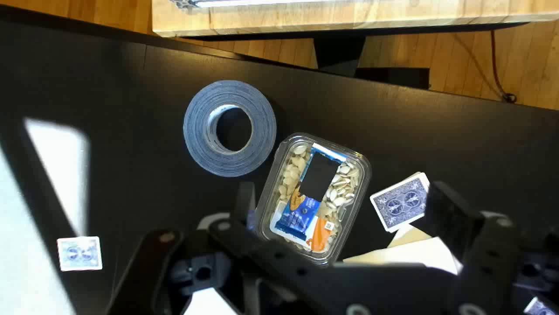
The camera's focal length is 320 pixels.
**Question:** How far back from the lens is the point at (208, 281)? Give it in cm. No need to be exact. Say it as you would aloud.
**Answer:** twelve centimetres

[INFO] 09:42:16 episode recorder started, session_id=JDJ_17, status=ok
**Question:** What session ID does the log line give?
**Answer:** JDJ_17

**Question:** The point at (72, 52) vs the point at (370, 47): is the first one nearer the camera? Return a boolean.
**Answer:** true

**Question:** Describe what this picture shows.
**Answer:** A dark gripper is over a black tabletop that holds a roll of tape, a clear plastic container of pale pieces with a blue label, and some playing cards, with a wooden floor beyond.

**Question:** Can you tell how far the black table at (332, 104) is from the camera? Give it in cm. No need to be exact. Say it as you would aloud.
**Answer:** fifty-three centimetres

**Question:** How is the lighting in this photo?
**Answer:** The lighting is uneven, with a bright patch on the left and deep shadows around the gripper.

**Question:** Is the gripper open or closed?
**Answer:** The gripper looks open, with its dark fingers spread apart at the bottom of the picture.

